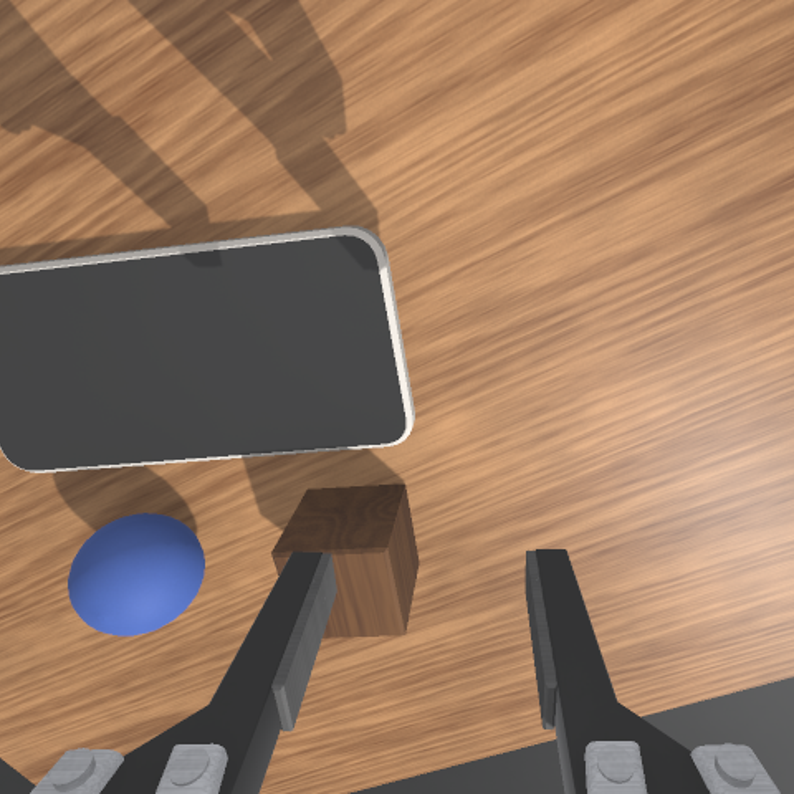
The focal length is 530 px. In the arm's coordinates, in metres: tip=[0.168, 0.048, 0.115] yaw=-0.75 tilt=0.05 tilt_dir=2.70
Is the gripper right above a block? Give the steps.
Block: at (361, 554)
Spot straight below the gripper: (456, 404)
Gap right in the picture ≈ -0.028 m
Gap up in the picture ≈ -0.034 m
Picture right, in the arm's axes = (cos(yaw), sin(yaw)) = (cos(-0.75), sin(-0.75)) = (0.732, -0.682)
Picture up, in the arm's axes = (-sin(yaw), cos(yaw)) = (0.682, 0.732)
Move = gap right × picture right + gap up × picture up = -0.028 × (0.732, -0.682) + (-0.034) × (0.682, 0.732) = (-0.044, -0.006) m
New position = tip + move = (0.168, 0.048) + (-0.044, -0.006) = (0.124, 0.042) m
Distance to move = √((-0.044)² + (-0.006)²) = 0.044 m
Lined up (within 0.02 m)? 0.044 ≥ 0.02, so no
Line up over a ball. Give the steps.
Ball: at (136, 574)
Spot straight below the gripper: (456, 404)
Gap right in the picture ≈ -0.106 m
Gap up in the picture ≈ -0.047 m
Picture right, in the arm's axes = (cos(yaw), sin(yaw)) = (cos(-0.75), sin(-0.75)) = (0.732, -0.682)
Picture up, in the arm's axes = (-sin(yaw), cos(yaw)) = (0.682, 0.732)
Move = gap right × picture right + gap up × picture up = -0.106 × (0.732, -0.682) + (-0.047) × (0.682, 0.732) = (-0.110, 0.038) m
New position = tip + move = (0.168, 0.048) + (-0.110, 0.038) = (0.058, 0.086) m
Distance to move = √((-0.110)² + 0.038²) = 0.116 m
Lined up to begin with (within 0.02 m)? 0.116 ≥ 0.02, so no
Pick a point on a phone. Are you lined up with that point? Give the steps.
Phone: at (184, 351)
Spot straight below the gripper: (456, 404)
Gap right in the picture ≈ -0.088 m
Gap up in the picture ≈ 0.022 m
Picture right, in the arm's axes = (cos(yaw), sin(yaw)) = (cos(-0.75), sin(-0.75)) = (0.732, -0.682)
Picture up, in the arm's axes = (-sin(yaw), cos(yaw)) = (0.682, 0.732)
Move = gap right × picture right + gap up × picture up = -0.088 × (0.732, -0.682) + 0.022 × (0.682, 0.732) = (-0.049, 0.076) m
New position = tip + move = (0.168, 0.048) + (-0.049, 0.076) = (0.119, 0.124) m
Distance to move = √((-0.049)² + 0.076²) = 0.090 m
Lined up (within 0.02 m)? 0.090 ≥ 0.02, so no
